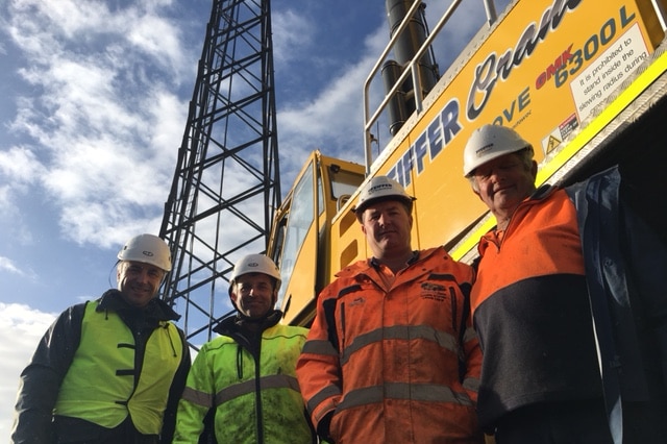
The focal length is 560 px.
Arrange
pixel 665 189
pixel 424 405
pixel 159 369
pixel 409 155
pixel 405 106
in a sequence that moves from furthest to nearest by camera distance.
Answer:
pixel 405 106 > pixel 409 155 > pixel 159 369 > pixel 665 189 > pixel 424 405

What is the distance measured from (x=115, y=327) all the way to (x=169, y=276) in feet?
27.2

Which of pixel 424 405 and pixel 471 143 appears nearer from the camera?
pixel 424 405

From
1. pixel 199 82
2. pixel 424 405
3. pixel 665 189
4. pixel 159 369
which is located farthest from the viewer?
pixel 199 82

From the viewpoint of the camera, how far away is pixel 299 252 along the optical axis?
17.4 ft

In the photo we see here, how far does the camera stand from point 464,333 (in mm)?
1972

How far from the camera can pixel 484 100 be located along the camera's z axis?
2.96 m

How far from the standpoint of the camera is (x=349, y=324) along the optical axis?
200 cm

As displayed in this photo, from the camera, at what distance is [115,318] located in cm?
269

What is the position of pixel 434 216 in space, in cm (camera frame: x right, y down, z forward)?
(60, -3, 335)

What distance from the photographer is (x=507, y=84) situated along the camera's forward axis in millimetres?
2785

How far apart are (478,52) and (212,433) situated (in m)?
2.36

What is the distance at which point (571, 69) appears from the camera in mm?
2361

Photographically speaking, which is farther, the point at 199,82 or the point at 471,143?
the point at 199,82

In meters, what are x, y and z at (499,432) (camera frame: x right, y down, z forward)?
(0.48, 0.60, 1.61)

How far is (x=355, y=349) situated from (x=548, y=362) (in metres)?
0.66

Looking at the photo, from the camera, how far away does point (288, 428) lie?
2332 mm

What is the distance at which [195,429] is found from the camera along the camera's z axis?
233 centimetres

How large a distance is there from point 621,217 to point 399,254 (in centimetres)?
89

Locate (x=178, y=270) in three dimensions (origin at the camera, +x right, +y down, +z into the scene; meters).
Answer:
(-2.94, 0.92, 10.66)

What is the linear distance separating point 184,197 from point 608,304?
10.4 meters

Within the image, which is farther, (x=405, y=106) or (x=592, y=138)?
(x=405, y=106)

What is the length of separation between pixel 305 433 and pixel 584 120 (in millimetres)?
1684
